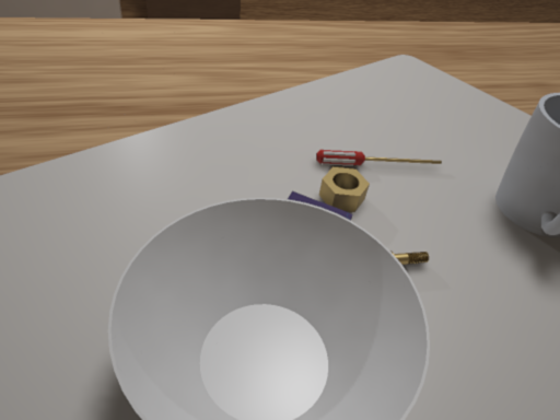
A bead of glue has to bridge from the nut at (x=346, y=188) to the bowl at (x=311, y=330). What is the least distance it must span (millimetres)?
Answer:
76mm
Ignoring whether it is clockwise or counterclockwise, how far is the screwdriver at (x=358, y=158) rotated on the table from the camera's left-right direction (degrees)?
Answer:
3°
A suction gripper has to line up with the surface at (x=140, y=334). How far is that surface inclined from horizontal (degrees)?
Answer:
57°
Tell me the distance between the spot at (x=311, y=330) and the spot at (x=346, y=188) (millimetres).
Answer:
138mm
